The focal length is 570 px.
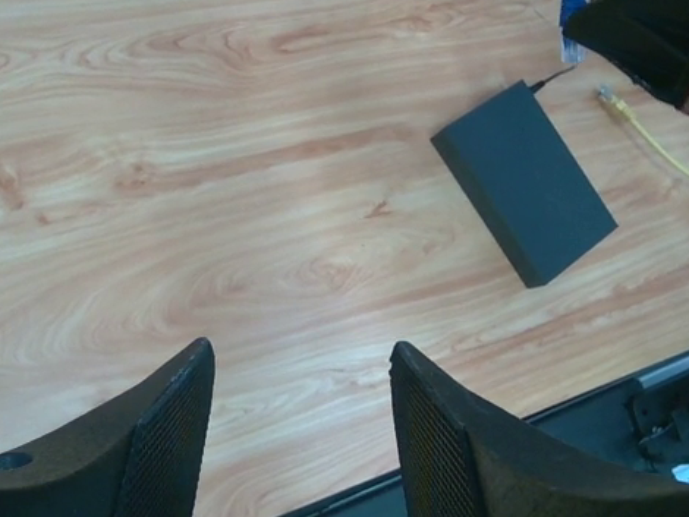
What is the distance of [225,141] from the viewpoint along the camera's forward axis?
451 mm

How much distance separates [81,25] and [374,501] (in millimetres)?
430

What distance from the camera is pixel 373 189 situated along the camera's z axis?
0.48 m

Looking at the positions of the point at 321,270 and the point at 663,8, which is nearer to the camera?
the point at 663,8

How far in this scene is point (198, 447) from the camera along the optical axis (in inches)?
4.89

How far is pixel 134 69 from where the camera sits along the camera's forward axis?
0.44 m

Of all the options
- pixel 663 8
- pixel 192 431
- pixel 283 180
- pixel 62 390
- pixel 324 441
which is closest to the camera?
pixel 192 431

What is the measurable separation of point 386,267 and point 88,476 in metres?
0.41

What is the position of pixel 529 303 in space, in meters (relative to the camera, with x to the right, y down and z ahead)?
(0.162, 0.040, 0.511)

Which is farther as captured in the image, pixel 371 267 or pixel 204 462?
pixel 371 267

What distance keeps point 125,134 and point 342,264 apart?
7.70 inches

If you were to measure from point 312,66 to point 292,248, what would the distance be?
0.520 ft

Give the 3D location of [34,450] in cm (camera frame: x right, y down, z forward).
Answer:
(-4.4, 2.7, 7.7)

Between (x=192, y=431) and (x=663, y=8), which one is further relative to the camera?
(x=663, y=8)

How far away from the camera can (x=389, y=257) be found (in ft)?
1.56

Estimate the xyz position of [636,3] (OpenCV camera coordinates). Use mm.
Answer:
(143, -125, 292)

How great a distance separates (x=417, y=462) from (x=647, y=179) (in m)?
0.55

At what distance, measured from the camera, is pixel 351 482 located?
0.43 meters

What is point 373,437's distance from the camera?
17.49 inches

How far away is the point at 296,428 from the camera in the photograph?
1.401ft

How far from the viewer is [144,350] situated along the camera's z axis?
40.2cm

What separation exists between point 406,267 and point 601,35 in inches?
8.84

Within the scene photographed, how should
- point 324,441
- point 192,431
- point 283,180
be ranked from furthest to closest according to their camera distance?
point 283,180, point 324,441, point 192,431
